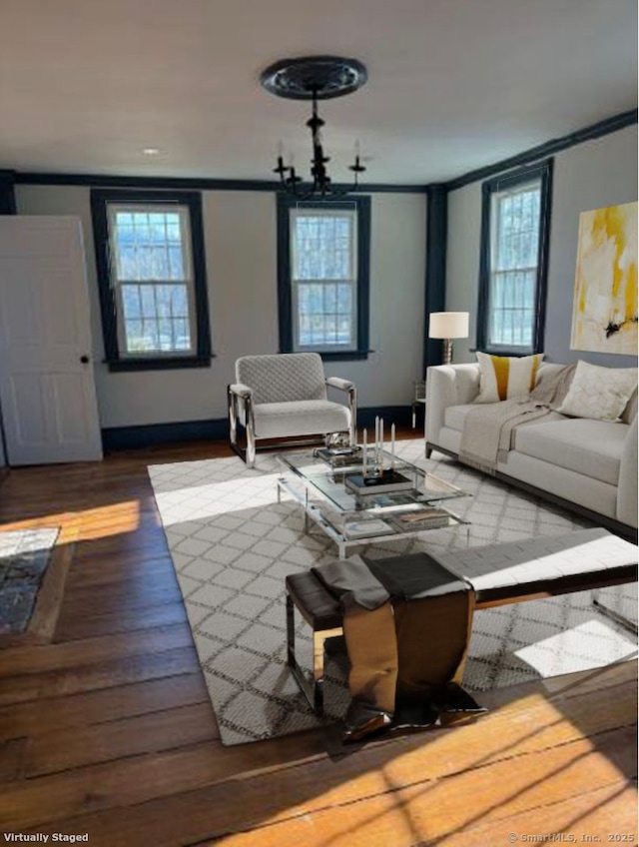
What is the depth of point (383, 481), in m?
3.275
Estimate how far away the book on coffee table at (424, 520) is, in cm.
299.4
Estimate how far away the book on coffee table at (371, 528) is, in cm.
292.8
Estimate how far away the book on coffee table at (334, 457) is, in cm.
388.3
